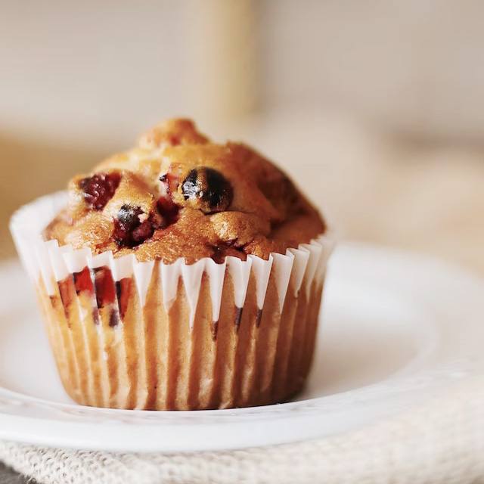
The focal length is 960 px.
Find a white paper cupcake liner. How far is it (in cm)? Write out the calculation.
Position in the image: (173, 280)
Opposite edges: (39, 296), (311, 335)
Size in the image = √((311 − 39)² + (335 − 296)²) = 275 px
Real size ≈ 6.1 cm
Distance from the camera = focal length × real size ÷ size in the image = 960 × 6.1 ÷ 275 = 21.3 cm
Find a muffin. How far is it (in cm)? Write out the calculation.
Position in the image: (178, 276)
Opposite edges: (20, 253), (321, 292)
Size in the image = √((321 − 20)² + (292 − 253)²) = 304 px
Real size ≈ 6.7 cm
Distance from the camera = focal length × real size ÷ size in the image = 960 × 6.7 ÷ 304 = 21.2 cm
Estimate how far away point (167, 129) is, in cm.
22.8
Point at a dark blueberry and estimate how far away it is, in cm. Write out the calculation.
Position in the image: (207, 190)
Opposite edges: (185, 178), (231, 202)
Size in the image = √((231 − 185)² + (202 − 178)²) = 52 px
Real size ≈ 1.1 cm
Distance from the camera = focal length × real size ÷ size in the image = 960 × 1.1 ÷ 52 = 20.3 cm
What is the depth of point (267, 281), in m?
0.206
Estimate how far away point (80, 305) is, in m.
0.207
